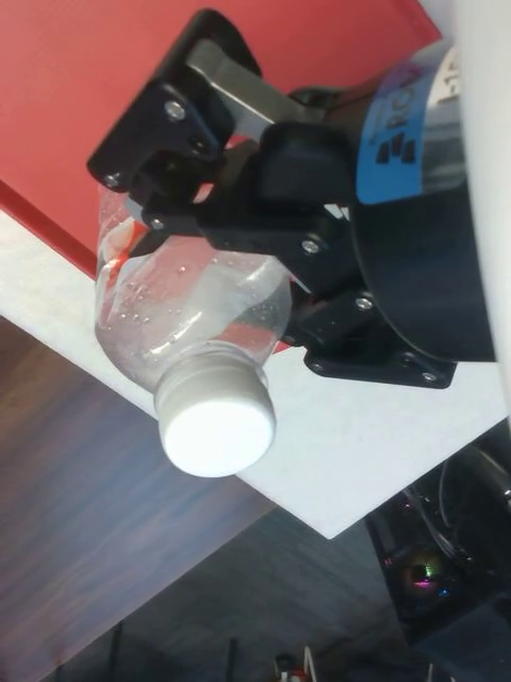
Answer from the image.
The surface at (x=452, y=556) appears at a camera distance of 53.2 inches.
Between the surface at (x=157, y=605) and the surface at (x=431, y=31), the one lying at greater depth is the surface at (x=157, y=605).
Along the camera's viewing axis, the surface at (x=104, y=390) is 20.8 inches out.
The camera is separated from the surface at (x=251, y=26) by 15.0 inches.
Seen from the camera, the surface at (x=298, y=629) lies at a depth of 81.7 inches.
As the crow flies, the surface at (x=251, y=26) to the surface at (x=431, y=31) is 4.2 inches.
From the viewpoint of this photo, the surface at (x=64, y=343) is 19.0 inches away.
